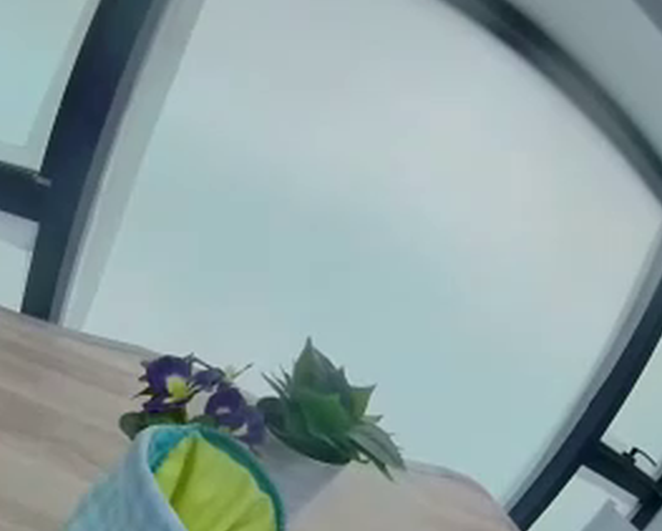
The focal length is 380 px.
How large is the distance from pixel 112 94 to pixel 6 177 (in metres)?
0.311

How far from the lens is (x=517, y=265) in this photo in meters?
1.114

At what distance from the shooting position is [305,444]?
296mm

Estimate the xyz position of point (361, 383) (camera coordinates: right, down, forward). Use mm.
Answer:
(92, 316, 1035)

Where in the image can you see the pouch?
(200, 502)

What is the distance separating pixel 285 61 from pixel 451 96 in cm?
41.0

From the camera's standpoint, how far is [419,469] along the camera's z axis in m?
0.654

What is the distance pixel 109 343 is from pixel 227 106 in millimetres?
615

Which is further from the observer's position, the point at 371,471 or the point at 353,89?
the point at 353,89

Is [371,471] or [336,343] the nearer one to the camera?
[371,471]

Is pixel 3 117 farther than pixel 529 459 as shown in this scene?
No

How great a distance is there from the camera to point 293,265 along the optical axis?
0.953 metres

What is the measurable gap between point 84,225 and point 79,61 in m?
0.364

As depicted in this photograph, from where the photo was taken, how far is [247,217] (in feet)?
2.994

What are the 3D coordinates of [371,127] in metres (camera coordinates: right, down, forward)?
(0.102, -0.328, 0.966)

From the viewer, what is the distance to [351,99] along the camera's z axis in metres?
0.946

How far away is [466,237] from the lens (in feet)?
3.486

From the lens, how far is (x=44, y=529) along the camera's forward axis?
6.58 inches
